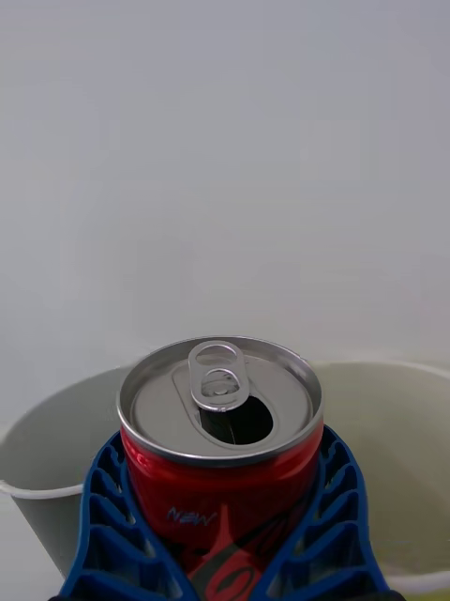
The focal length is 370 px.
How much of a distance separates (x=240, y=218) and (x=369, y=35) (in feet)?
0.54

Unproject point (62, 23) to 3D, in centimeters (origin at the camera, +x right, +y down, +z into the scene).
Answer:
(-15.3, -26.2, 34.5)

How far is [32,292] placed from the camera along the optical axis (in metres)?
0.49

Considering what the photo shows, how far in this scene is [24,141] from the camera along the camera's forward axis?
0.40 m

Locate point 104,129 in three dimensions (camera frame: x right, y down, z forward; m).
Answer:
(-0.118, -0.171, 0.363)

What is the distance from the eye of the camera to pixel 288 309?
1.128ft

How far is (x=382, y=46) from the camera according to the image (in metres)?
0.26

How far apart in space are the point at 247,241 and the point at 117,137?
0.546ft

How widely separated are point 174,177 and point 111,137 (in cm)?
8.0

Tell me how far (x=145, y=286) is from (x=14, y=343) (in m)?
0.27

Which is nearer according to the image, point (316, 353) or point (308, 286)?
point (308, 286)

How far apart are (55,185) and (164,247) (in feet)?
0.50

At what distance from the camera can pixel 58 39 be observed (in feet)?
1.15

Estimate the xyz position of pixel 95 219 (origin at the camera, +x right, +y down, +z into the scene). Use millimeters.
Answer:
(-142, -91, 405)

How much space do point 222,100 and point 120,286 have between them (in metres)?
0.22

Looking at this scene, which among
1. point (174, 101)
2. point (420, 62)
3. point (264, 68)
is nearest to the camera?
point (420, 62)

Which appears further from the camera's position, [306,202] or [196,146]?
[196,146]

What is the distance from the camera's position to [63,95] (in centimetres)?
36.8

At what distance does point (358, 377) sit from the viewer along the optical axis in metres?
0.30

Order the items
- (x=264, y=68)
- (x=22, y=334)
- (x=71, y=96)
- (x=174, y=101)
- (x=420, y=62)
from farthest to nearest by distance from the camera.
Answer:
(x=22, y=334) > (x=71, y=96) > (x=174, y=101) > (x=264, y=68) > (x=420, y=62)

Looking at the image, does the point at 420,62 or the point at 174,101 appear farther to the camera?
the point at 174,101

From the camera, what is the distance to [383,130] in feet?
0.92

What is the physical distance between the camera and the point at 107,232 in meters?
0.40
